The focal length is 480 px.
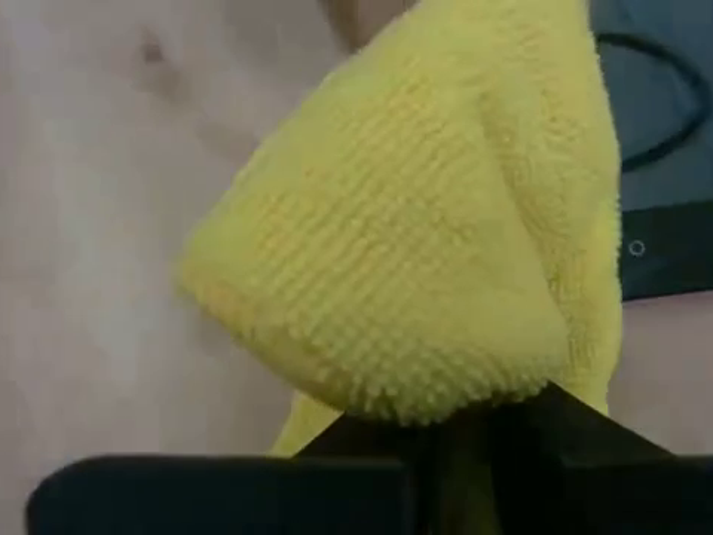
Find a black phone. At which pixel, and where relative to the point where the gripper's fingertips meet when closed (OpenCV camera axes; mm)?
(682, 156), offset (61, -47, 5)

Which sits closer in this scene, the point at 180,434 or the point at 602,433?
the point at 602,433

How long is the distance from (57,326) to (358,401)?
10.1cm

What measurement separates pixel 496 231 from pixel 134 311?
9.8cm

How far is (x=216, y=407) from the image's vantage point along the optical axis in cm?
12.2

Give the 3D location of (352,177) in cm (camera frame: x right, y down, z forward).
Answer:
(0.0, -1.3, 7.3)

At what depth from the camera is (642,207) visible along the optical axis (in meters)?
0.112

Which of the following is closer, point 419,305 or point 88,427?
point 419,305

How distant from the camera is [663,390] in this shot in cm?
10.1

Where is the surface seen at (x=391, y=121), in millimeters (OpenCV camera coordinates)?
(6, -23, 74)

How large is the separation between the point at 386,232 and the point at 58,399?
0.106 m

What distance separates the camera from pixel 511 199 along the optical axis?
7.9 cm

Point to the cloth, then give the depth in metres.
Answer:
(440,390), 0.069 metres

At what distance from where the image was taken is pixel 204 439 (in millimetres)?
121

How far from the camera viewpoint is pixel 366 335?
0.069 meters

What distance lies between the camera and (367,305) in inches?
2.74

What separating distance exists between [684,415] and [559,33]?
85mm

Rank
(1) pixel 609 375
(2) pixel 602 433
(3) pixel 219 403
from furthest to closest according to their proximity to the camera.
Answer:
(3) pixel 219 403 > (1) pixel 609 375 > (2) pixel 602 433

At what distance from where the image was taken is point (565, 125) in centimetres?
8.3
